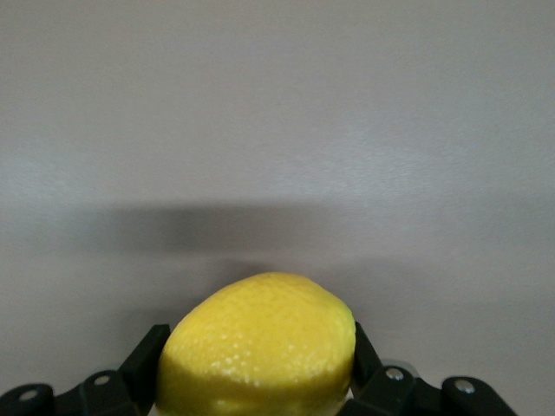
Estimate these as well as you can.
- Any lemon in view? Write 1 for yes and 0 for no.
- 1
